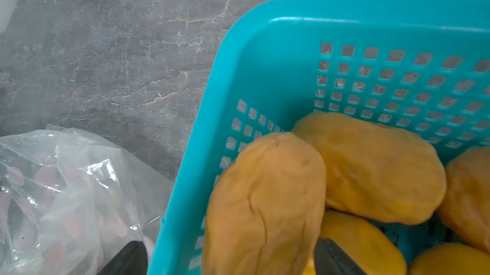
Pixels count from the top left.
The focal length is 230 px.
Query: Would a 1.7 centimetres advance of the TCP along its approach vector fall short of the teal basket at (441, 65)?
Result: yep
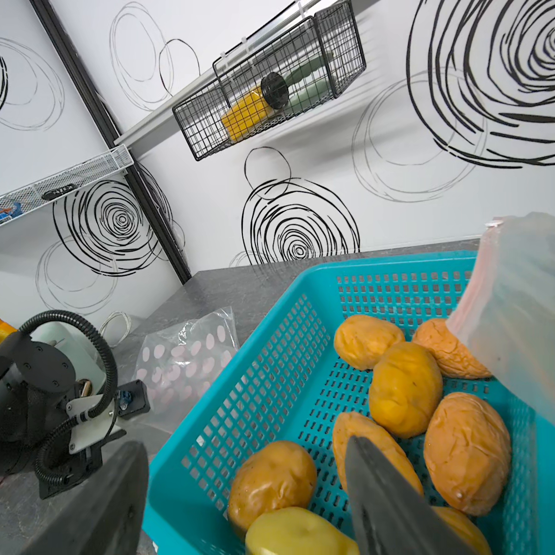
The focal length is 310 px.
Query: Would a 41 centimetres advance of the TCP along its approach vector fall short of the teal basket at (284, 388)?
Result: nope
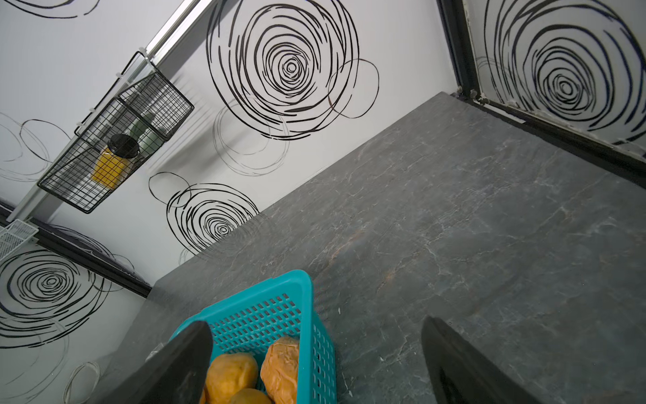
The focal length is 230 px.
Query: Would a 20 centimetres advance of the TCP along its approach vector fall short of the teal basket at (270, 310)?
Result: nope
